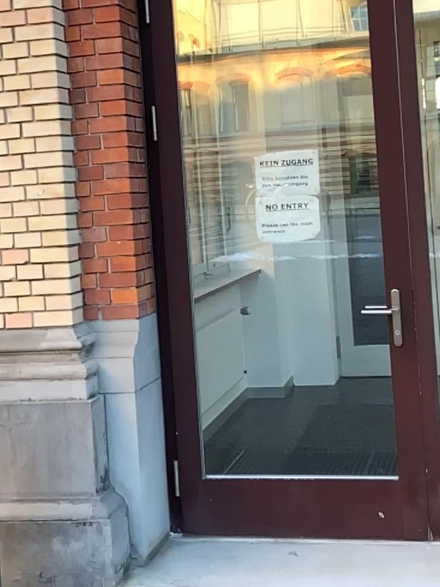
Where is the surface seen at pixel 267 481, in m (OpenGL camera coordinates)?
(0.22, -0.85, -4.68)

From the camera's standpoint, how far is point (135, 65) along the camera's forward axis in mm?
4514

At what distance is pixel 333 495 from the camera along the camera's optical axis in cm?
459

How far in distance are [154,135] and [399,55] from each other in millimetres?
1165

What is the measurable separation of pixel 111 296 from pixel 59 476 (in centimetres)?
79

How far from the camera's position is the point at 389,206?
4372mm

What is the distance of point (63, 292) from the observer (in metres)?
4.42

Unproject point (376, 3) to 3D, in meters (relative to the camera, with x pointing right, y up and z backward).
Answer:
(0.69, 1.27, -4.29)

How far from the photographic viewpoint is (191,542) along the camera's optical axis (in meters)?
4.65

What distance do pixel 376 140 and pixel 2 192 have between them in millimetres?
1670

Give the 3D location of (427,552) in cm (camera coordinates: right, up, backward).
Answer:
(88, -108, -434)

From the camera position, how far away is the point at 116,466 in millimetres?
4433

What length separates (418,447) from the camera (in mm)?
4471

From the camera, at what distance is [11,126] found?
4.37m

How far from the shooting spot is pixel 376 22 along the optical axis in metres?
4.32
